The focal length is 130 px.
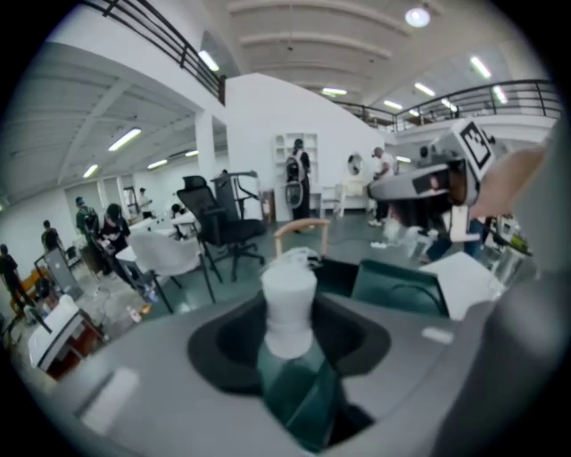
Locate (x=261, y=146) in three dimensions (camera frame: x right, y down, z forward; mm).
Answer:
(-572, -1867, 2731)

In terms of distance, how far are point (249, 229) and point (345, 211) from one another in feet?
9.227

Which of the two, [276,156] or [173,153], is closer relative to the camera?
[276,156]

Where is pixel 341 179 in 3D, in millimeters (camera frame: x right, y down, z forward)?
(1317, -1212, 3045)

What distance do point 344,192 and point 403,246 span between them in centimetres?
169.1

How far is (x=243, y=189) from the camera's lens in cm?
193.5

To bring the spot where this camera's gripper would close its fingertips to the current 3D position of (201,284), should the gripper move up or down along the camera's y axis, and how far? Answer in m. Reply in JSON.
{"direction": "down", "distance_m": 0.527}

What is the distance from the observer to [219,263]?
1.562m

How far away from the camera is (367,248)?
1720 millimetres

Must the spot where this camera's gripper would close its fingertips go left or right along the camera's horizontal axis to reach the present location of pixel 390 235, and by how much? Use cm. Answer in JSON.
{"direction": "right", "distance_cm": 177.0}

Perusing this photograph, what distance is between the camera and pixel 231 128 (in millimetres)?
2578

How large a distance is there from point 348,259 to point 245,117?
138.31 inches

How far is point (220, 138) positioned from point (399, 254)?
5692 millimetres

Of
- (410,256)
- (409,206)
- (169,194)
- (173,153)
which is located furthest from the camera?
(169,194)

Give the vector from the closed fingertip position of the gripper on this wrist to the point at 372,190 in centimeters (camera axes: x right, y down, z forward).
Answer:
(10.1, -10.3, 4.2)

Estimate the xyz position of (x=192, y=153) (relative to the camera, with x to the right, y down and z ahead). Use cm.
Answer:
(-371.2, -299.5, 420.6)

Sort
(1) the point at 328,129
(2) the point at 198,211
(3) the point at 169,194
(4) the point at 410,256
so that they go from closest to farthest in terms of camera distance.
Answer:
(2) the point at 198,211 → (4) the point at 410,256 → (1) the point at 328,129 → (3) the point at 169,194

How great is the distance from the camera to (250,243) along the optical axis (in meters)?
2.057

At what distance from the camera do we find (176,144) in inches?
131.72

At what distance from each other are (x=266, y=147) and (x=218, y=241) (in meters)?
2.516

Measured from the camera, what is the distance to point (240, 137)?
8.692 ft

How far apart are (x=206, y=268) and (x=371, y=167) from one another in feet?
13.344

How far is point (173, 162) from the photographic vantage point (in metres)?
4.595

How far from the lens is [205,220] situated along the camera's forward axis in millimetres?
1166

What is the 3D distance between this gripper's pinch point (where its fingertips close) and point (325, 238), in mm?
822

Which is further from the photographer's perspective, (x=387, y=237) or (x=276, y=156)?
(x=276, y=156)

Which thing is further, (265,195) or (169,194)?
(169,194)
